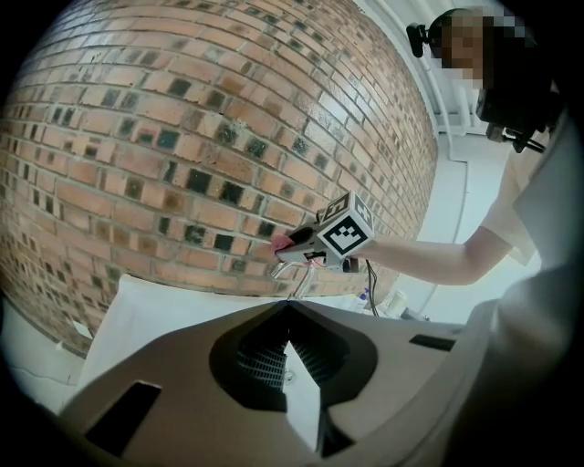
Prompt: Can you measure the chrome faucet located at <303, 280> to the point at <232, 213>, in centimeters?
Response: 27.9

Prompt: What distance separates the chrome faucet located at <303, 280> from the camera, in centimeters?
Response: 40.5

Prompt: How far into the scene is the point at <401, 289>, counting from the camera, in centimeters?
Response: 110.3

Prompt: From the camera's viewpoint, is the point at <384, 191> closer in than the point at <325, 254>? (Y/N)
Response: N.

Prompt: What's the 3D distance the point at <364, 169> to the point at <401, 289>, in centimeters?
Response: 135.7

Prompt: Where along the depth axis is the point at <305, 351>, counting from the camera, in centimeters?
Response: 8.1

